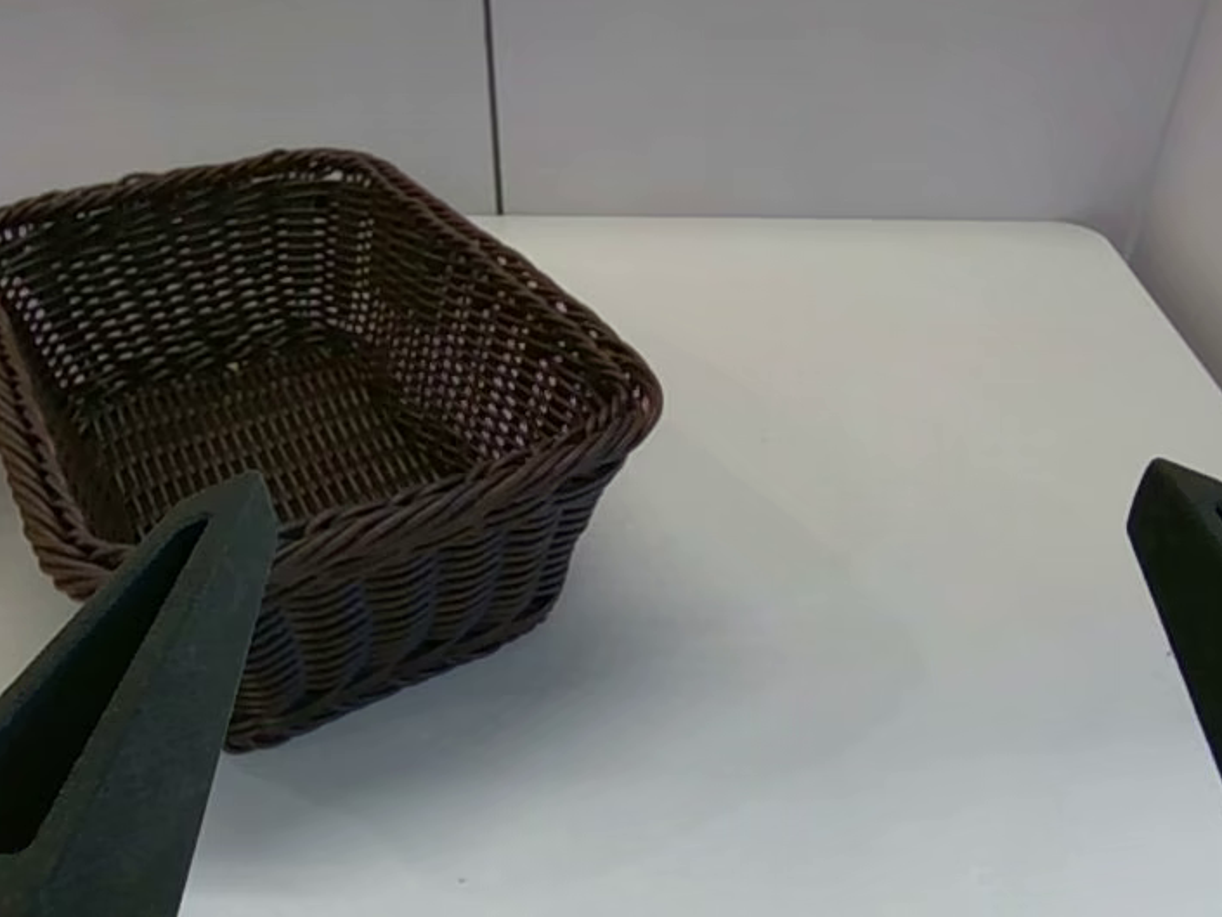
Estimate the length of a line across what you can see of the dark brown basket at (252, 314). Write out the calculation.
True span ≈ 20.3 cm
Edges: (21, 514), (591, 314)
Span in pixels = √((591 − 21)² + (514 − 314)²) = 604 px
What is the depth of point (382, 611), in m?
0.346
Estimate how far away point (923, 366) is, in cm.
57.4
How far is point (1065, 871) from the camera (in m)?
0.345
